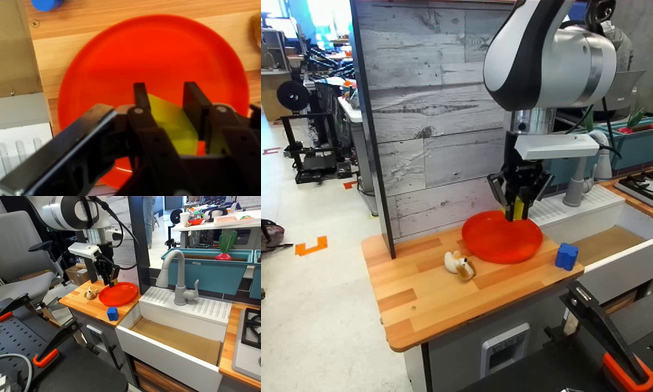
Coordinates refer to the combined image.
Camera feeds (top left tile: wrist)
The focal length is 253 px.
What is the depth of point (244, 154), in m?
0.085
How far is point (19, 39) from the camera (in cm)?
32.9
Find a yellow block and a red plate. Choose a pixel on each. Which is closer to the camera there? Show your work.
Yellow block: at (175, 127), depth ≈ 14.6 cm
Red plate: at (153, 50), depth ≈ 24.3 cm
Comparison: 14.6 < 24.3
Closer to the camera: yellow block
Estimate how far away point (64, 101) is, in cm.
24.5
